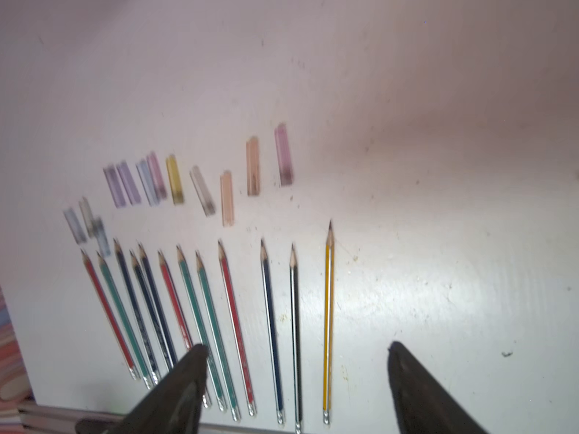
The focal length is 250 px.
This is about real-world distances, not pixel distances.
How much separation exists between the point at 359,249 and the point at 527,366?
0.141 meters

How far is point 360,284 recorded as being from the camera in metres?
0.212

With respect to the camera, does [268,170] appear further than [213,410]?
No

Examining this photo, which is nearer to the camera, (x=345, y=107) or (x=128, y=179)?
(x=345, y=107)

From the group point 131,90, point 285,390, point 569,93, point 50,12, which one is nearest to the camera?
point 569,93

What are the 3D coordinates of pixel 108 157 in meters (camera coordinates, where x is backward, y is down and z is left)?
(-0.317, -0.069, 0.225)

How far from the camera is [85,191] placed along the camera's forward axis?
0.341m

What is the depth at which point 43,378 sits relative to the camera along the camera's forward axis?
445 millimetres

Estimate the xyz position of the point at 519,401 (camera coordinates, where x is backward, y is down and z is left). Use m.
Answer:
(-0.176, 0.128, -0.172)

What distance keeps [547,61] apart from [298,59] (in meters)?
0.172

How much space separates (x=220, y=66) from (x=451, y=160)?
0.219 meters

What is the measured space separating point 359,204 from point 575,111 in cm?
14.4

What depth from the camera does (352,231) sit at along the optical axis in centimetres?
21.0

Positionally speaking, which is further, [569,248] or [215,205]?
[215,205]

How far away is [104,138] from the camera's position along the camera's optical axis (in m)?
0.316

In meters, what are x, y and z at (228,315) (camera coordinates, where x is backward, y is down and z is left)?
(-0.272, 0.100, 0.065)

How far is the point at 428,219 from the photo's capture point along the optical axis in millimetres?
187

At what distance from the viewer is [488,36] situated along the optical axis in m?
0.160

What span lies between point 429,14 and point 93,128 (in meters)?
0.379

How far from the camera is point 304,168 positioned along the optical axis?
8.67 inches

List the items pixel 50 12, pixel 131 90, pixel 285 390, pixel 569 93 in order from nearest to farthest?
pixel 569 93, pixel 285 390, pixel 131 90, pixel 50 12

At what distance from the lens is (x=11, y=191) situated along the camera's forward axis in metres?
0.414

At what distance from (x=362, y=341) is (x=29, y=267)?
529mm
